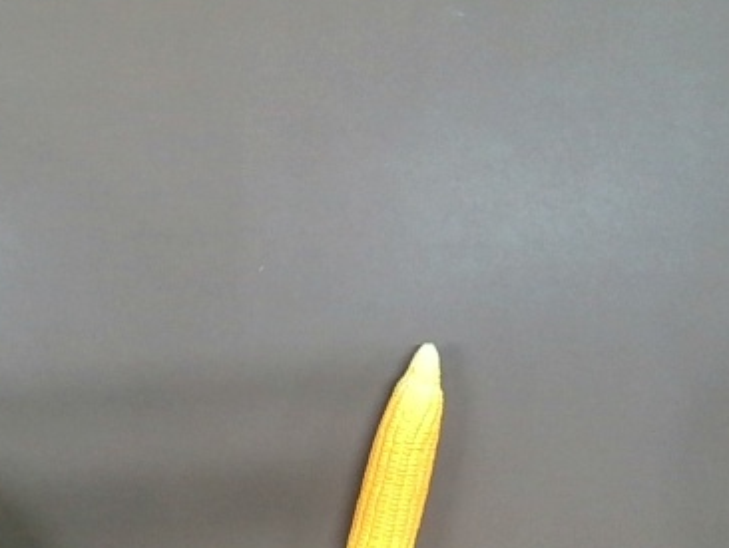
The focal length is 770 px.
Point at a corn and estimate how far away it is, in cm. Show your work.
Pixel: (403, 457)
Edges: (364, 472), (426, 488)
Size in pixels = √((426 − 364)² + (488 − 472)²) = 64 px
Actual size ≈ 4.6 cm
Distance = focal length × actual size / size in pixels = 770 × 4.6 / 64 = 55.3 cm
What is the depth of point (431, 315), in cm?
58.2
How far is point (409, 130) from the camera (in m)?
0.568
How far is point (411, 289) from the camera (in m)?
0.581
